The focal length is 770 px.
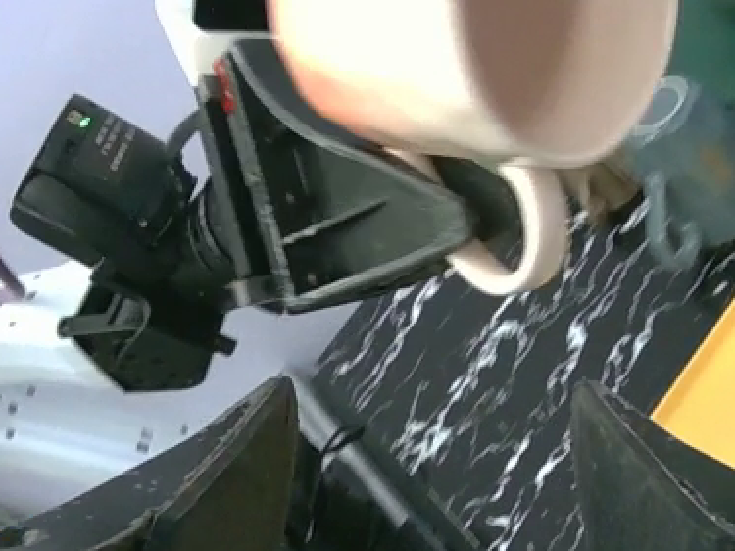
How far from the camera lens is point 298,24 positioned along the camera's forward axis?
21.7cm

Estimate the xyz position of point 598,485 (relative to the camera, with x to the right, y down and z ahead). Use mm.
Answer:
(37, 33, 118)

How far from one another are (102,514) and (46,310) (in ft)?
1.19

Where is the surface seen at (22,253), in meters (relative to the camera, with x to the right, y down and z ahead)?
(-0.334, -0.020, 0.779)

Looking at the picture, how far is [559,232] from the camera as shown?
20.9cm

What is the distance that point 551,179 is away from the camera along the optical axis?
0.21m

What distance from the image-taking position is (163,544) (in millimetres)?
80

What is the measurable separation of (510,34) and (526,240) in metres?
0.06

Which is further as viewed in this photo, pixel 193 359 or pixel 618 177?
pixel 618 177

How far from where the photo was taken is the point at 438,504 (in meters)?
0.62

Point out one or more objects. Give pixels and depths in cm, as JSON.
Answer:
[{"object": "handle", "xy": [543, 222], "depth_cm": 20.6}]

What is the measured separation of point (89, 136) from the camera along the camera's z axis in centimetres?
33.3

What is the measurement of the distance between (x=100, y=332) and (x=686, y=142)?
378mm

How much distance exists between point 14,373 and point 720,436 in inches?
16.56

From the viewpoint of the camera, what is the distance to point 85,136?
0.33 m

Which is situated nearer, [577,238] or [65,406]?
[65,406]

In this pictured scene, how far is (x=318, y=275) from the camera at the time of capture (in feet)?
0.90

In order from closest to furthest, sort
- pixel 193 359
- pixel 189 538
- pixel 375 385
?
pixel 189 538 → pixel 193 359 → pixel 375 385
